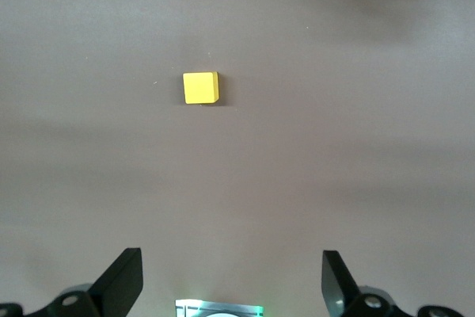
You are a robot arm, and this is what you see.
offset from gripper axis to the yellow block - Left by 7.4 cm, up by 12.0 cm
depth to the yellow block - 50.4 cm
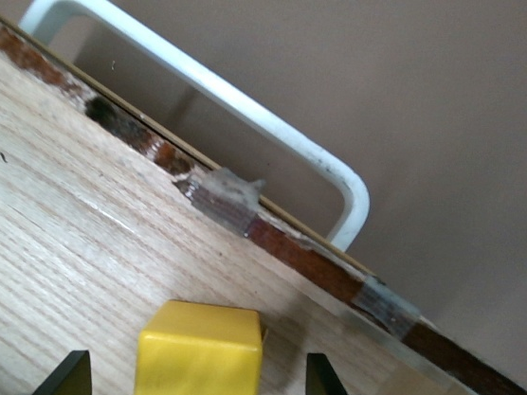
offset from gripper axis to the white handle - Left by 6.6 cm, up by 15.0 cm
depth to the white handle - 15.5 cm
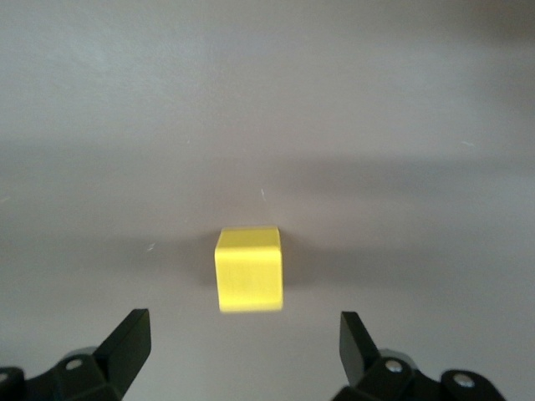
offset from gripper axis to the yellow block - Left by 0.5 cm, up by 1.3 cm
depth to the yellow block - 24.4 cm
